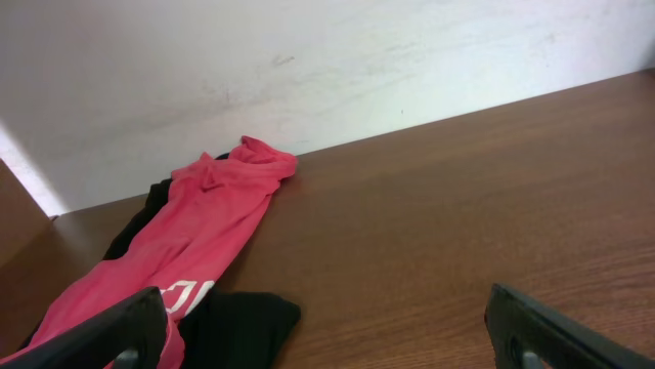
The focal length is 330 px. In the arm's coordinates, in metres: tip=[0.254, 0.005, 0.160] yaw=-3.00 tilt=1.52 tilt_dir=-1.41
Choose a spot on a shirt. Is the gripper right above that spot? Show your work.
Shirt: pixel (195, 241)
Where the gripper would land: below the image
Offset right in the image ≈ -0.204 m
Offset up in the image ≈ 0.259 m
Image right, in the arm's axes = (cos(yaw), sin(yaw)) = (cos(-3.00), sin(-3.00)) = (-0.990, -0.141)
Image up, in the arm's axes = (-sin(yaw), cos(yaw)) = (0.141, -0.990)
Move = offset right × image right + offset up × image up = -0.204 × (-0.990, -0.141) + 0.259 × (0.141, -0.990) = (0.238, -0.228) m
New position = tip + move = (0.254, 0.005) + (0.238, -0.228) = (0.492, -0.223) m
Distance to move = √(0.238² + (-0.228)²) = 0.330 m
Lined up (within 0.02 m)? 0.330 ≥ 0.02, so no
